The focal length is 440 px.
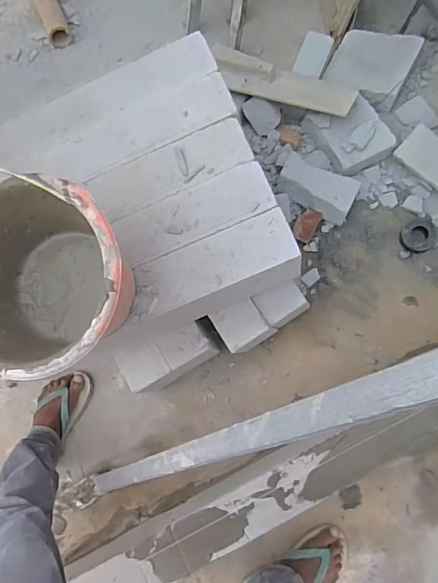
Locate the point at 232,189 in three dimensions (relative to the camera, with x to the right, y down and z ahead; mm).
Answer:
(24, -181, 787)

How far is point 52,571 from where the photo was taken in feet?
2.094

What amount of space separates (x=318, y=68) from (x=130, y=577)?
124.9cm

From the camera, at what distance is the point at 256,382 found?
3.643 feet

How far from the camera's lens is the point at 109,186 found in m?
0.814

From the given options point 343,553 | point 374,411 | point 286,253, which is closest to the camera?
point 374,411

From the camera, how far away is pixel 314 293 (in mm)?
1123

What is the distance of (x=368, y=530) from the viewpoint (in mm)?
1010

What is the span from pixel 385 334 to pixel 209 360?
0.444 metres

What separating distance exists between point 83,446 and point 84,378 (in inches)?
6.81

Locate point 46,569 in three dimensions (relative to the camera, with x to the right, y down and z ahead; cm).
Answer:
(-24.7, 39.9, 63.3)

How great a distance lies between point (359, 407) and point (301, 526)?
76.8 cm

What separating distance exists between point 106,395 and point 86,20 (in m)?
1.091

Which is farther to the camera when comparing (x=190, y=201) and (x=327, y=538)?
(x=327, y=538)

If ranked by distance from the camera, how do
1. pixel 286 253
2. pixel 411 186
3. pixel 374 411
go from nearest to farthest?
pixel 374 411 → pixel 286 253 → pixel 411 186

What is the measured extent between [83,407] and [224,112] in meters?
0.800

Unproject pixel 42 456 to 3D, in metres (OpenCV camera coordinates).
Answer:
(-0.396, 0.371, 0.994)

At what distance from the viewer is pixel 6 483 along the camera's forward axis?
35.25 inches

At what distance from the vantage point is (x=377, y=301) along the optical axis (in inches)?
43.93

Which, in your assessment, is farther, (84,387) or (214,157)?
(84,387)

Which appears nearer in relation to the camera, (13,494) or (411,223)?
(13,494)

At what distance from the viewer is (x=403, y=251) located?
1099mm

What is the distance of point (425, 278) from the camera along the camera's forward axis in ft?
3.608
